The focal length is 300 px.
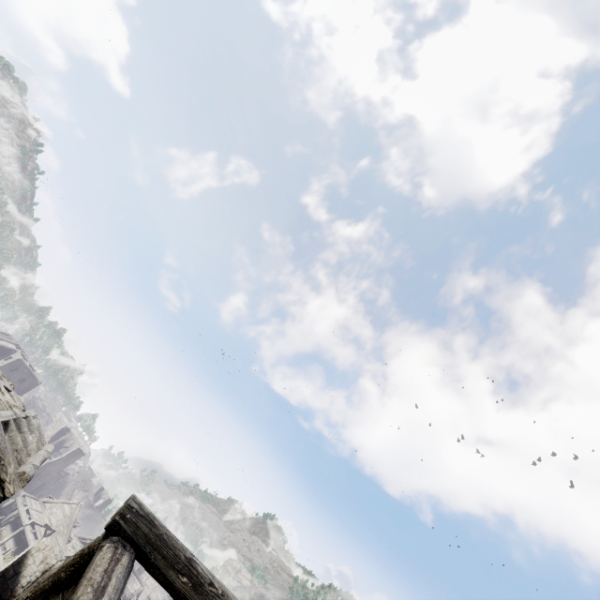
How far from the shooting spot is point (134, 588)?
2100 inches

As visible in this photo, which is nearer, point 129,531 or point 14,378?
point 129,531

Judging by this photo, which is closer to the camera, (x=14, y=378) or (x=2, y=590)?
(x=2, y=590)

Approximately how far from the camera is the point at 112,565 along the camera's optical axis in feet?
10.8

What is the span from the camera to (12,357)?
44344 mm

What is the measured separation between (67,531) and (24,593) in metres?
41.8

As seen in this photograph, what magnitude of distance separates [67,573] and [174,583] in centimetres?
136

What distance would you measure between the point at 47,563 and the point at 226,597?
17.1 m

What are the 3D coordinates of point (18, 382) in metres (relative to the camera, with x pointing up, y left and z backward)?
(-12.27, 42.14, -44.88)

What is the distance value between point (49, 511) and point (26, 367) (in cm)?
2142

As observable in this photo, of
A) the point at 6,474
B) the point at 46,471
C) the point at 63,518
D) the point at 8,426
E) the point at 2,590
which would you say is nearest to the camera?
the point at 6,474

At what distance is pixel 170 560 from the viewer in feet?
12.5

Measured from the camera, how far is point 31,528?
103 ft

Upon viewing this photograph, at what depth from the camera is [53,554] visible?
47.0ft

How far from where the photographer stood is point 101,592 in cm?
300

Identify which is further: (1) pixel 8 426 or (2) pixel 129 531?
(1) pixel 8 426

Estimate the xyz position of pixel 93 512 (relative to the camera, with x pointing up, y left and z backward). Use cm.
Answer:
(-5384, 5241, -7606)

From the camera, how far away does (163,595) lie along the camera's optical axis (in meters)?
56.9

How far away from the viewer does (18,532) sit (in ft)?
102

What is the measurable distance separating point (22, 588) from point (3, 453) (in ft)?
31.7

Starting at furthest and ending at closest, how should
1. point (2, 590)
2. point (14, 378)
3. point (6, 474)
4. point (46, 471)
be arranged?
point (46, 471) > point (14, 378) > point (2, 590) > point (6, 474)

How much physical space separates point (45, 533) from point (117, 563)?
3852 centimetres

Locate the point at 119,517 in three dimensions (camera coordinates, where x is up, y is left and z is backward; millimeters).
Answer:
(-2720, 2262, -3760)
